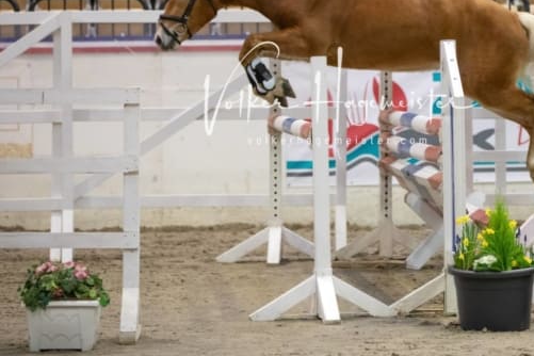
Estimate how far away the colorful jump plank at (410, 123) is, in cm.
1163.1
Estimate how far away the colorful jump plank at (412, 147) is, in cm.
1142.5
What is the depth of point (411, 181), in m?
11.760
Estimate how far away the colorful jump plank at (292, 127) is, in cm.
1228.2
